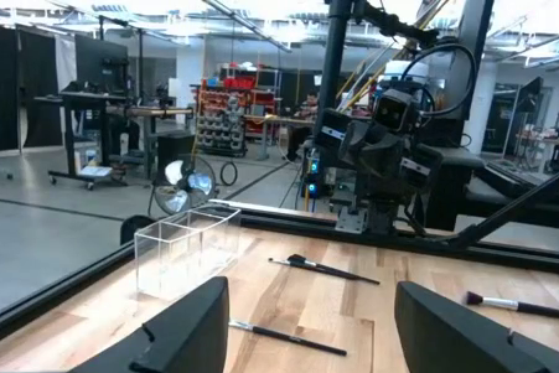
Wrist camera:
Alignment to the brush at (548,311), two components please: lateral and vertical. right: 261 millimetres / down: 164 millimetres
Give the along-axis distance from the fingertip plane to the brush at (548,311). roughly 255 millimetres
